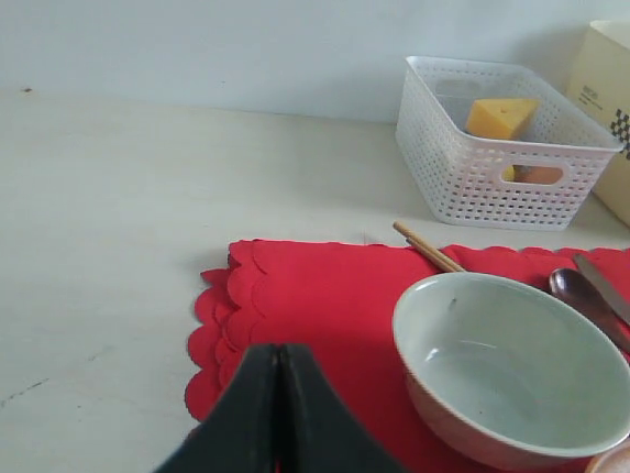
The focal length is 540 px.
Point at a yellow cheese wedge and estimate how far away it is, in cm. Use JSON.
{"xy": [494, 118], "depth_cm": 51.3}
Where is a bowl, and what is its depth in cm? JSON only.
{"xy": [516, 380], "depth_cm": 34.5}
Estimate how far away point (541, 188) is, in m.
0.48
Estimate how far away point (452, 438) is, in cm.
27.8
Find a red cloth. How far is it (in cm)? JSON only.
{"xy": [320, 296], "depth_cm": 38.8}
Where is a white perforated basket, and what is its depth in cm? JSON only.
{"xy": [457, 167], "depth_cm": 46.4}
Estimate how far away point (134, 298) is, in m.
0.38
